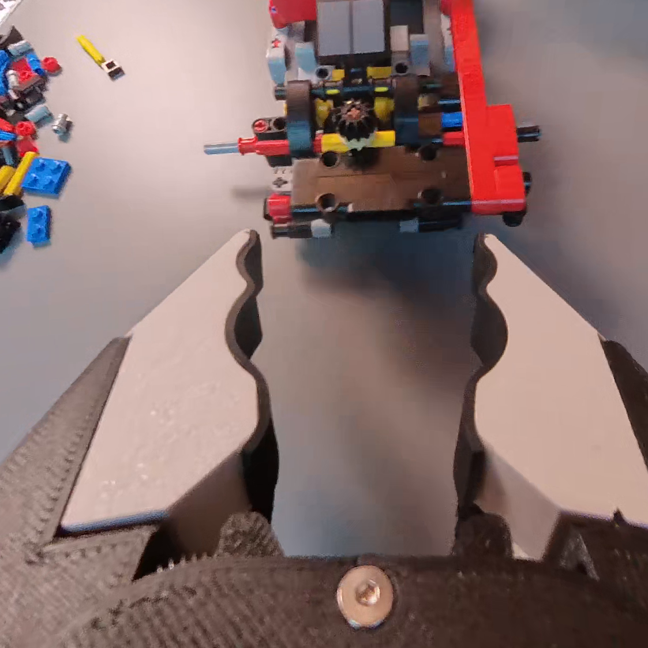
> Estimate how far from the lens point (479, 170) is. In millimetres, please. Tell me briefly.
The camera is separated from point (479, 170) by 136mm.
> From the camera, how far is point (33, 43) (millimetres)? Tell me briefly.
The distance from the camera to point (33, 43) is 249mm.
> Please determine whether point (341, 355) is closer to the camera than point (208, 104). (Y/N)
Y.
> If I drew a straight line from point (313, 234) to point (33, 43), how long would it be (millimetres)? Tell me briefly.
A straight line from point (313, 234) to point (33, 43) would be 211mm long.
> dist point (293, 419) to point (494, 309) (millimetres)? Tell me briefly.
The actual distance between point (293, 419) and point (494, 309) is close to 98mm.
